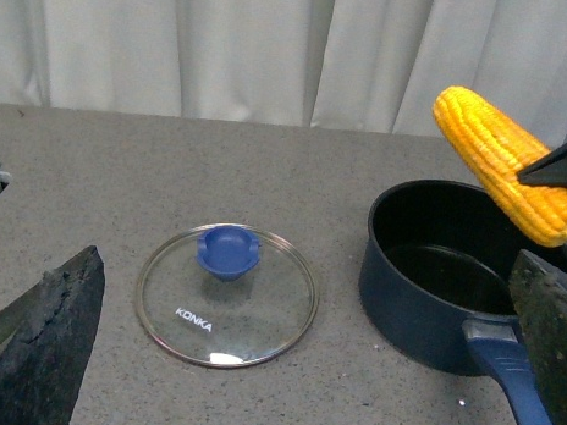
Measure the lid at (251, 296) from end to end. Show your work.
Physical span ≈ 16.8 cm
Edge pixels: (137, 296), (318, 296)
Span in the image = 318 - 137 = 181 px
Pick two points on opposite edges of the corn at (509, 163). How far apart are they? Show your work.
Physical span ≈ 4.5 cm
Edge pixels: (485, 189), (534, 138)
Span in the image = √((534 - 485)² + (189 - 138)²) = 71 px
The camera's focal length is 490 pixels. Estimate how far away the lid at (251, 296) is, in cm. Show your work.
Distance from the camera = focal length × physical span / span in the image = 490 × 16.8 / 181 = 45.5 cm
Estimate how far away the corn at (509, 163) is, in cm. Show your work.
Distance from the camera = focal length × physical span / span in the image = 490 × 4.5 / 71 = 31.1 cm
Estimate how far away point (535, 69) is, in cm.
67.7
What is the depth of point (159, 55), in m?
0.693
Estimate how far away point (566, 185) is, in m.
0.281
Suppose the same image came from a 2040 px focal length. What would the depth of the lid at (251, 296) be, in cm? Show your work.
Distance from the camera = focal length × physical span / span in the image = 2040 × 16.8 / 181 = 189.3 cm
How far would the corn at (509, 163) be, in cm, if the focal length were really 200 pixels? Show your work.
Distance from the camera = focal length × physical span / span in the image = 200 × 4.5 / 71 = 12.7 cm
